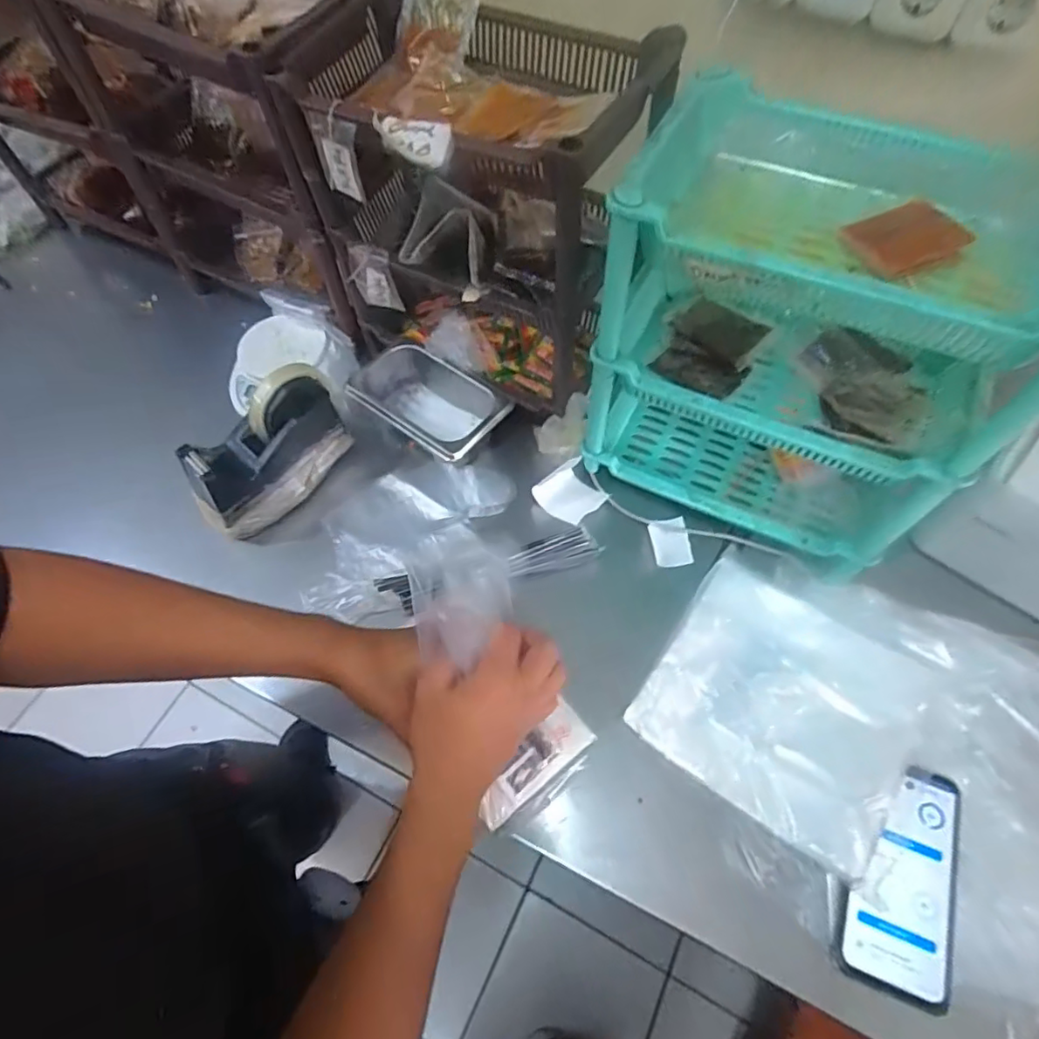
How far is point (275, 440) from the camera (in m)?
0.577
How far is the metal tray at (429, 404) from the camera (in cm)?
67.6
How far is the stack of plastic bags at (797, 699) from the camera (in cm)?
51.3
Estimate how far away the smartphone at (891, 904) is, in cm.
45.2
